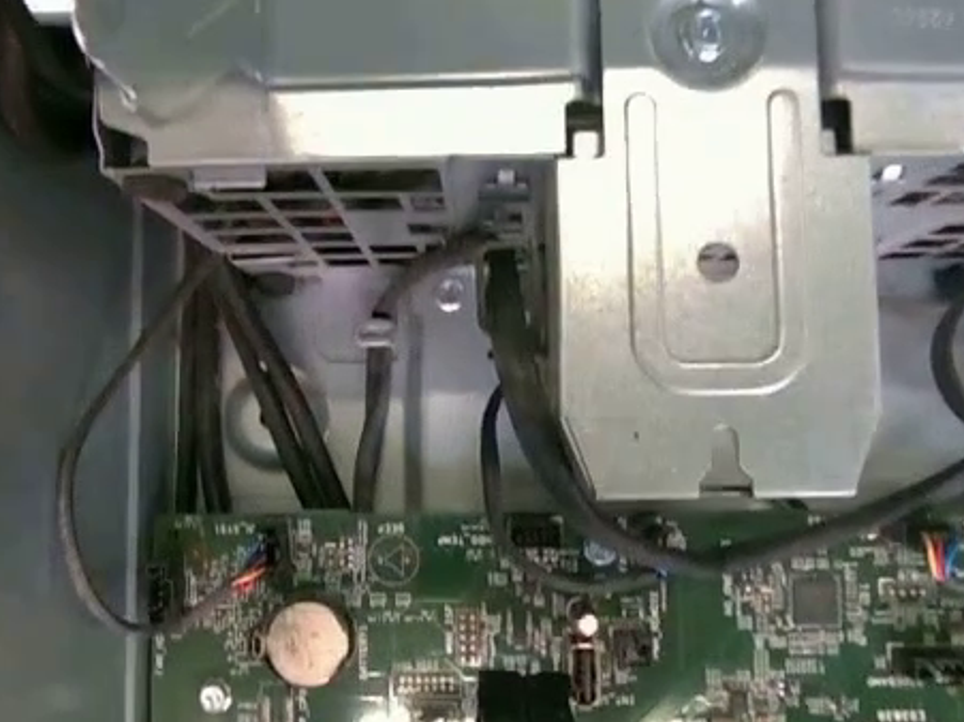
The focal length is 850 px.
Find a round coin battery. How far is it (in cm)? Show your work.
Pixel: (306, 644)
Opposite edges: (276, 673), (336, 612)
Size in pixels = √((336 − 276)² + (673 − 612)²) = 86 px
True size ≈ 2.1 cm
Distance = focal length × true size ÷ size in pixels = 850 × 2.1 ÷ 86 = 20.8 cm
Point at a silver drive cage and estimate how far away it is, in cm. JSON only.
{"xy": [702, 278], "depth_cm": 12.9}
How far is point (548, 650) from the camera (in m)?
0.205
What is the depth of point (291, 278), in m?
0.227
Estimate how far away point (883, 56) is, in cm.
13.1
